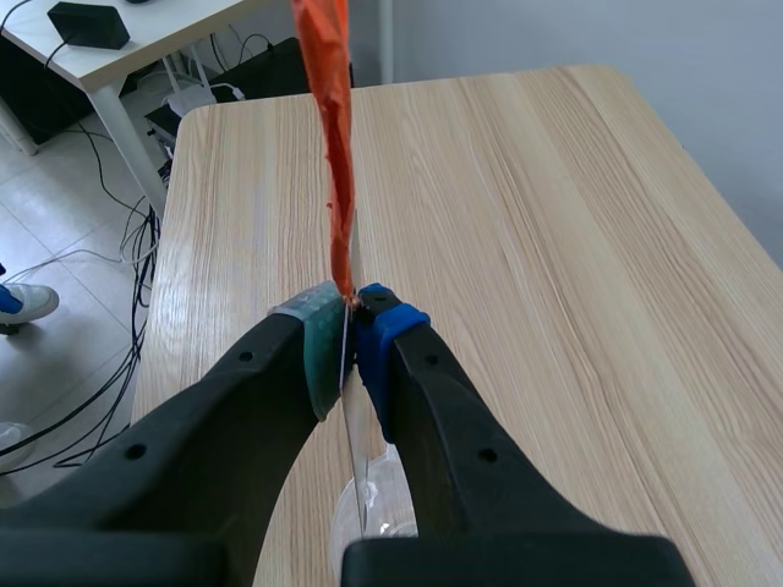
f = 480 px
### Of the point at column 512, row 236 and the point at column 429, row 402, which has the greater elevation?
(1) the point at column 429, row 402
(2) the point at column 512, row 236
(1)

